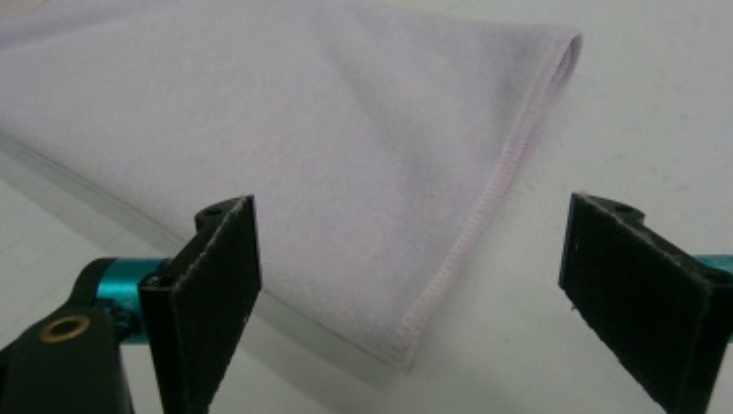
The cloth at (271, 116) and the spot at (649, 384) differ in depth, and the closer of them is the spot at (649, 384).
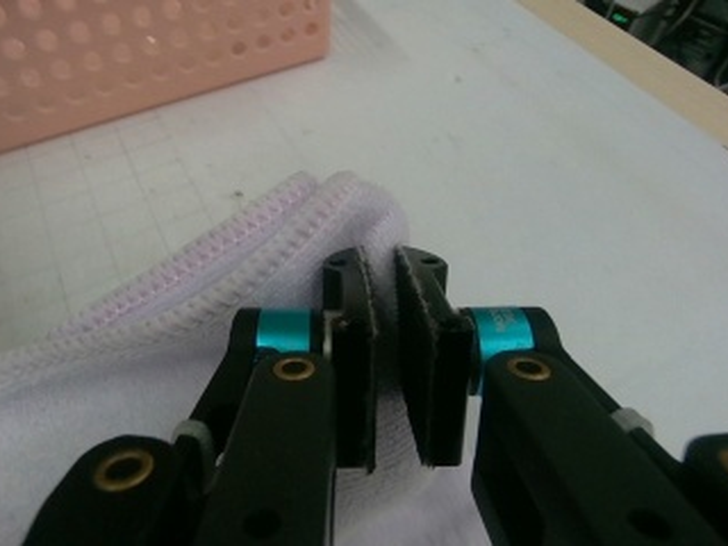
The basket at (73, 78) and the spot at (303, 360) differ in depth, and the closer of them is the spot at (303, 360).
